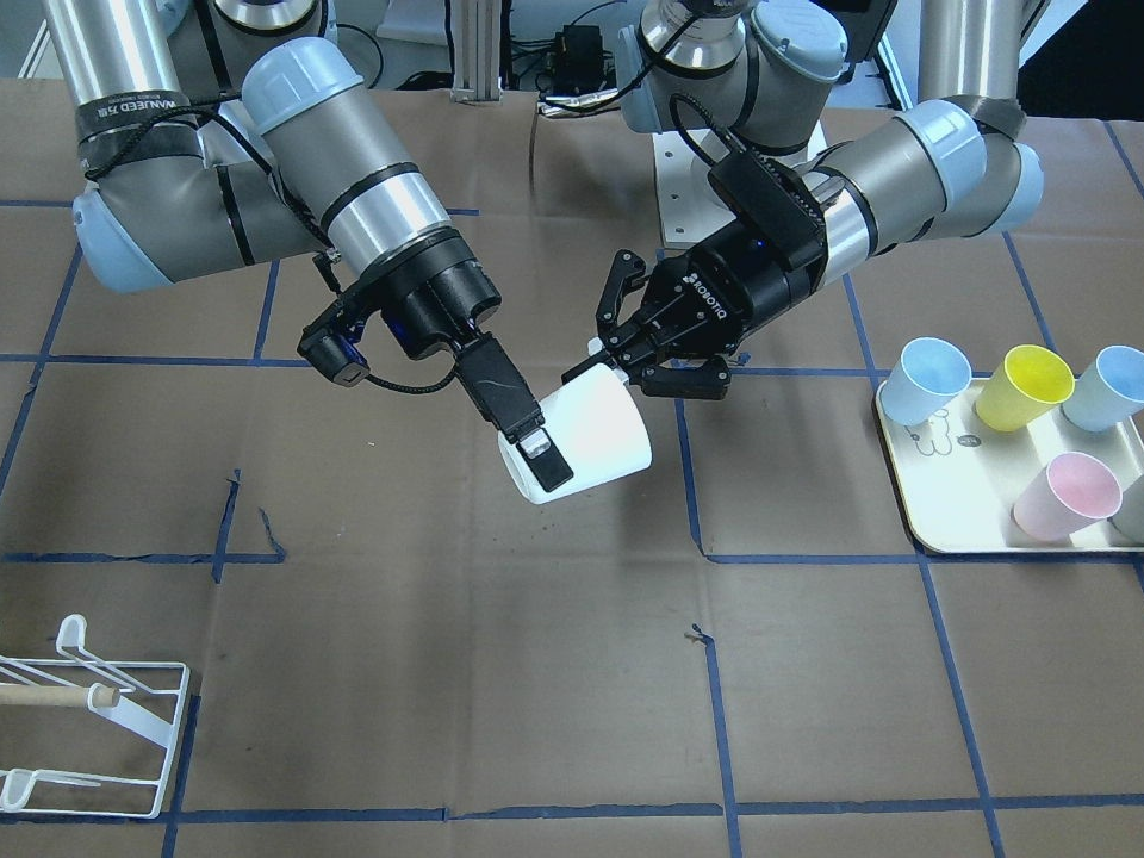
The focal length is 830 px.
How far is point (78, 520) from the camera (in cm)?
85.2
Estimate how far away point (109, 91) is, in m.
0.57
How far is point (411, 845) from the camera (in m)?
0.72
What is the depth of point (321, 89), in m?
0.52
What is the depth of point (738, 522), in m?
0.89
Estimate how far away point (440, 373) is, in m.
0.96
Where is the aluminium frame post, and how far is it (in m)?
(477, 23), 1.091 m
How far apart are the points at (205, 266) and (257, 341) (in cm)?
36.4
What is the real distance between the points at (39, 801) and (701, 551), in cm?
65.1
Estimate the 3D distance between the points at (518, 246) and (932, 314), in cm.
52.9
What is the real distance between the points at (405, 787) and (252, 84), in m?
0.58
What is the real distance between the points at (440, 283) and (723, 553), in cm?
48.2
